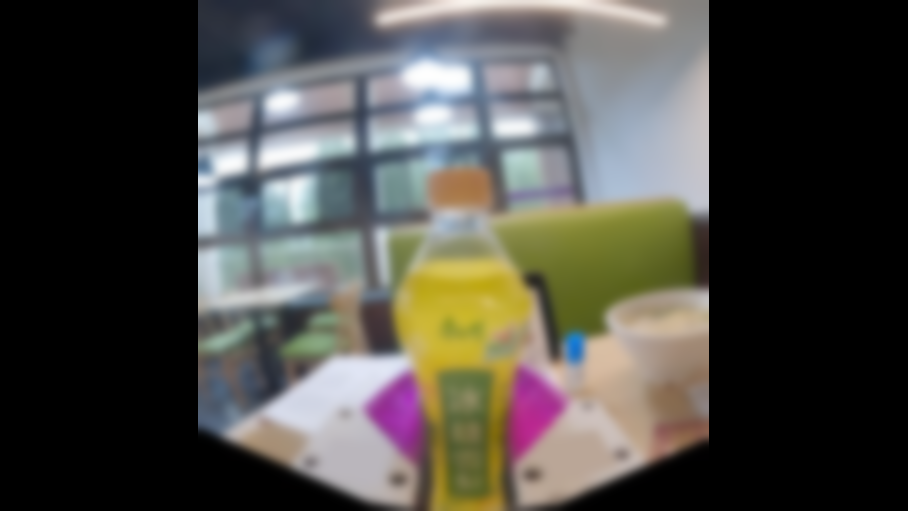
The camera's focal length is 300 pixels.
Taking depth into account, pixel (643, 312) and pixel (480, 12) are 2.95 m apart.
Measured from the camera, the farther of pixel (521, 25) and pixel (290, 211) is pixel (290, 211).
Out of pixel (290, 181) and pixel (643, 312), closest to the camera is pixel (643, 312).
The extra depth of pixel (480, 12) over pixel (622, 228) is 1.04 m.
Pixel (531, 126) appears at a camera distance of 2.82 m.
